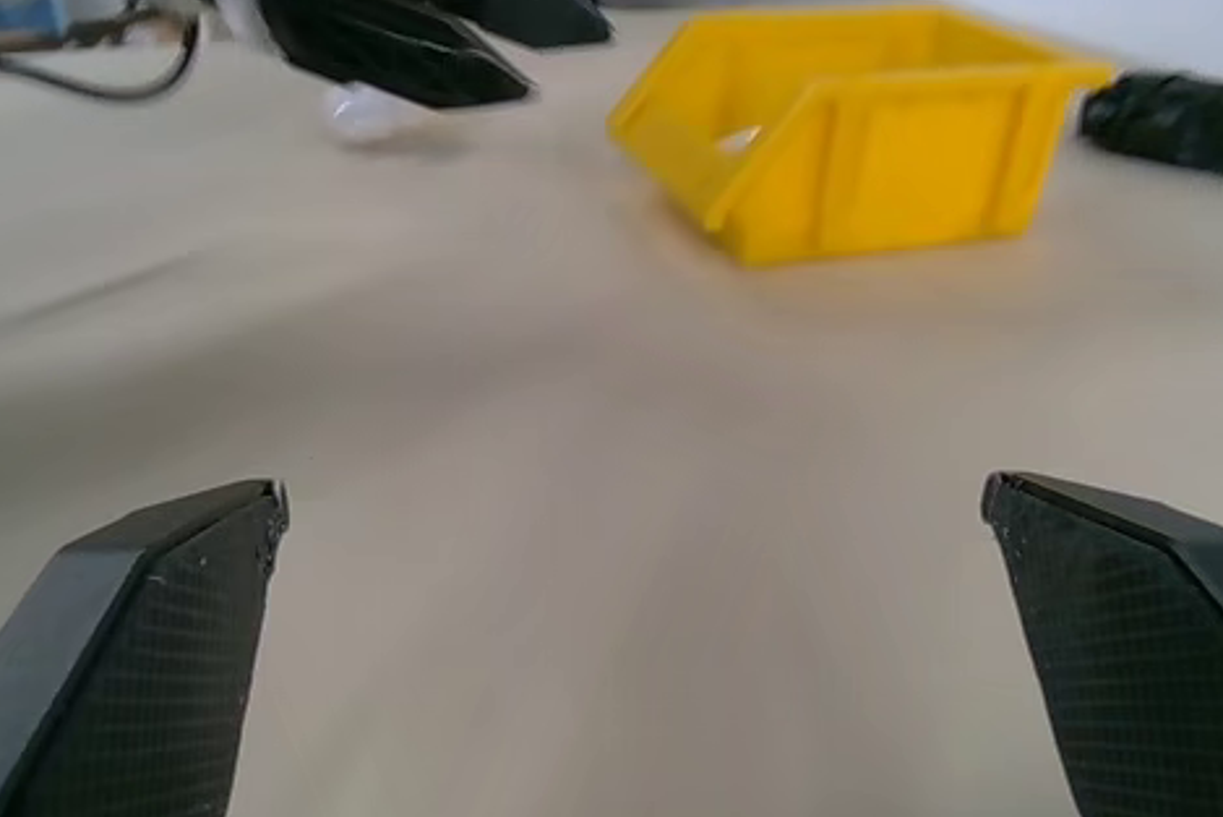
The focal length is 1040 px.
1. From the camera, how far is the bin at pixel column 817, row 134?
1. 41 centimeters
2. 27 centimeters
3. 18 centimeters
1
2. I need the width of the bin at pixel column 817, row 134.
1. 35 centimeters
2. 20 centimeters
2
